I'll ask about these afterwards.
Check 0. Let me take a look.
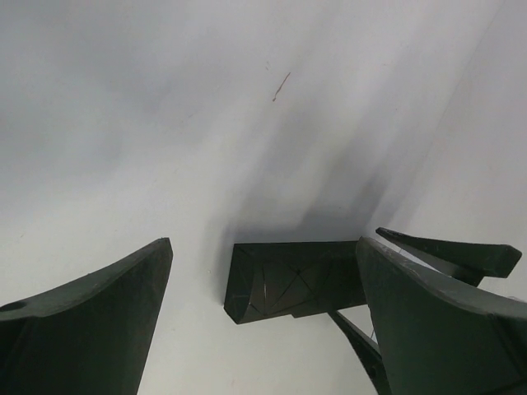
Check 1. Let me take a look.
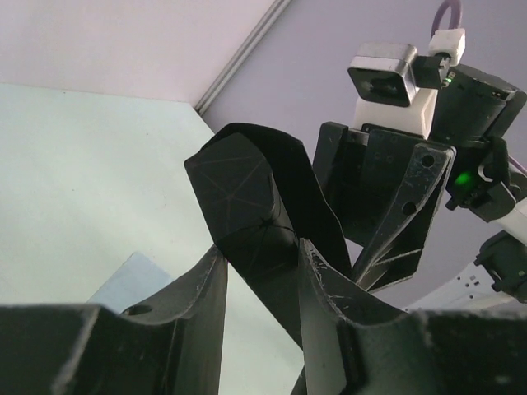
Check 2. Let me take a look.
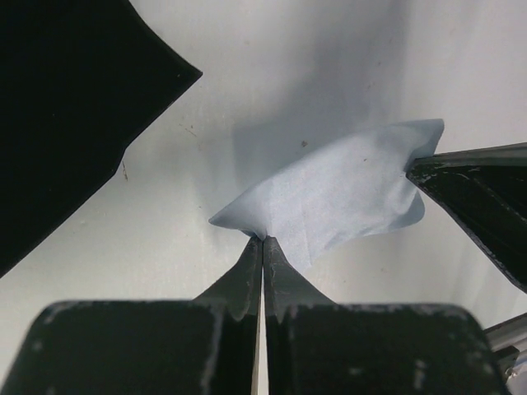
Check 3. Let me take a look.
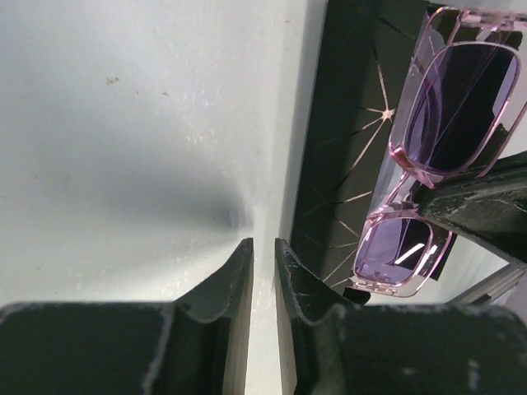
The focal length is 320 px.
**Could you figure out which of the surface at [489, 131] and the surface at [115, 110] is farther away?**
The surface at [489, 131].

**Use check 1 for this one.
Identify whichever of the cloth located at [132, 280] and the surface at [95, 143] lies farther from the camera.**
The surface at [95, 143].

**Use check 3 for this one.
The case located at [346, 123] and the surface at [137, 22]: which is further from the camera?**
The case located at [346, 123].

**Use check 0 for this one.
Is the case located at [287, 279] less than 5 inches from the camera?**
No.

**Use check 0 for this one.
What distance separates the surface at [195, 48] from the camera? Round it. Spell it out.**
Seven inches.

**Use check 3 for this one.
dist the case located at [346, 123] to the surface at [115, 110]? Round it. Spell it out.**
Three inches.

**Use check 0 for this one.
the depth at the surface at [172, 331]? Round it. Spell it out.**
Nine inches.

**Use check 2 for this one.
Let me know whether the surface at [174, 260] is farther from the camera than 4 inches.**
Yes.

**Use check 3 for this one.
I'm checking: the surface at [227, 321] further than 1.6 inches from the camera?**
Yes.

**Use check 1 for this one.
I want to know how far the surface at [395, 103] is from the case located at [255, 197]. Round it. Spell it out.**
Six inches.

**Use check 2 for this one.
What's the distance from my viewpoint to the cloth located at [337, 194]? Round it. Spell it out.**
Seven inches.

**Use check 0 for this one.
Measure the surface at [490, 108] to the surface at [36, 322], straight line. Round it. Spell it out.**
Twenty inches.

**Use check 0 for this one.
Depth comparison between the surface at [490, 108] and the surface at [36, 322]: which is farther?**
The surface at [490, 108].

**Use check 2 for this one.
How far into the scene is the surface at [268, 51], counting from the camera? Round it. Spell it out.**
Seven inches.

